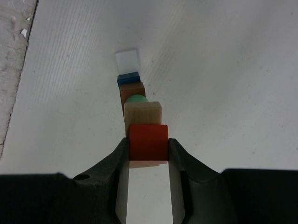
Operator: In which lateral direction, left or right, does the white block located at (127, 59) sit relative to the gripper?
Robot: Left
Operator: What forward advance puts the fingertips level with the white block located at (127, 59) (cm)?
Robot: 14.9 centimetres
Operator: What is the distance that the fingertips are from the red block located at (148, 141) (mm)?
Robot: 11 millimetres
